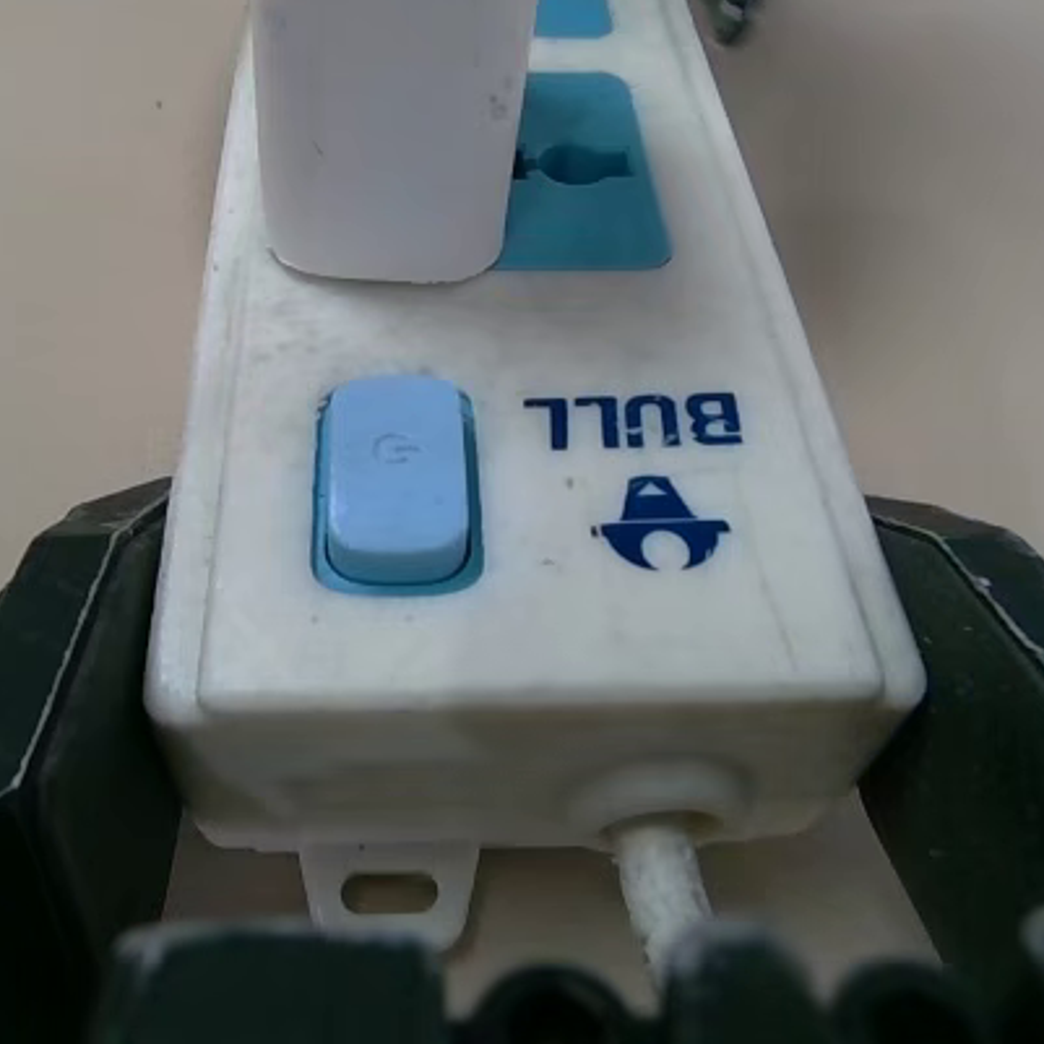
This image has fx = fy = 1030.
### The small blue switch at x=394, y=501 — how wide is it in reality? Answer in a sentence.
The breadth of the small blue switch at x=394, y=501 is about 1.1 centimeters.

